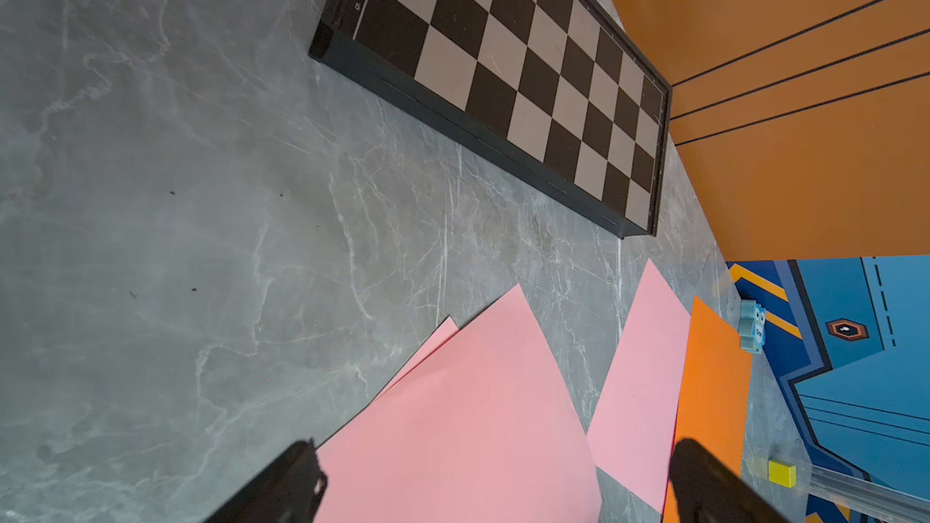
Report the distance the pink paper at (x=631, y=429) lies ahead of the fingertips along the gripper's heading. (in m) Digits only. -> 0.203
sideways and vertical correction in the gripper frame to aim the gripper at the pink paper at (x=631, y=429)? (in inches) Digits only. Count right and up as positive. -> +5.5, -9.5
